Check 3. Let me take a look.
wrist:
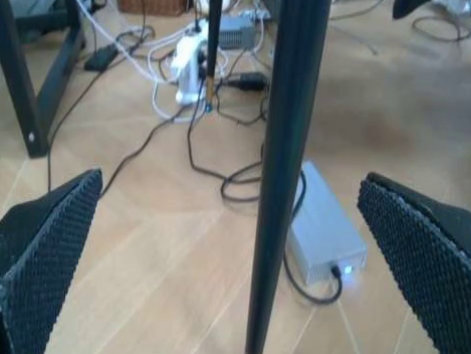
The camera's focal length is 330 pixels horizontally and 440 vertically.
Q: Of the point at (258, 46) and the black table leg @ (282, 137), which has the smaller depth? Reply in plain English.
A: That would be the black table leg @ (282, 137).
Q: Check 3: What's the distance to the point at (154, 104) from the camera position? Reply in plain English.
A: Roughly 1172 mm from the viewpoint.
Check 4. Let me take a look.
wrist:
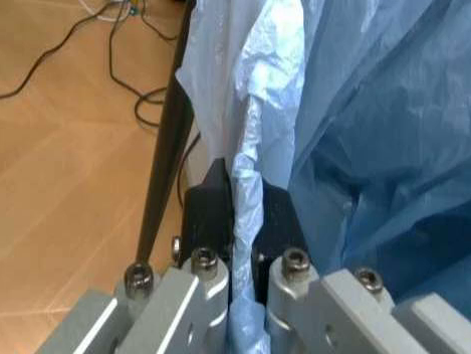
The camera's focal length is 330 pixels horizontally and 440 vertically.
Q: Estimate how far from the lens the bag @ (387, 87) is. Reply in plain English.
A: That's 190 mm.
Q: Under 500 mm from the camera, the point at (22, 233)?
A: no
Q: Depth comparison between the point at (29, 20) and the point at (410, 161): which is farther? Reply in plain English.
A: The point at (29, 20), it's more distant.
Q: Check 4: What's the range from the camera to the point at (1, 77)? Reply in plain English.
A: About 868 mm.
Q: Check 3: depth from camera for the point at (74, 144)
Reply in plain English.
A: I'd estimate 1015 mm.
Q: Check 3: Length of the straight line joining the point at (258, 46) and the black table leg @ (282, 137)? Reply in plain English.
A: It comes to 1248 mm.
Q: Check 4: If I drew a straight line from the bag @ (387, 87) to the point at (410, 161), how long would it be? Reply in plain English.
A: Approximately 35 mm.
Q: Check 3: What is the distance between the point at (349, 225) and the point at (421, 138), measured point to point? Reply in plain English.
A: About 472 mm apart.
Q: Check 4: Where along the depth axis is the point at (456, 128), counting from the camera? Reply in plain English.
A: 182 mm.
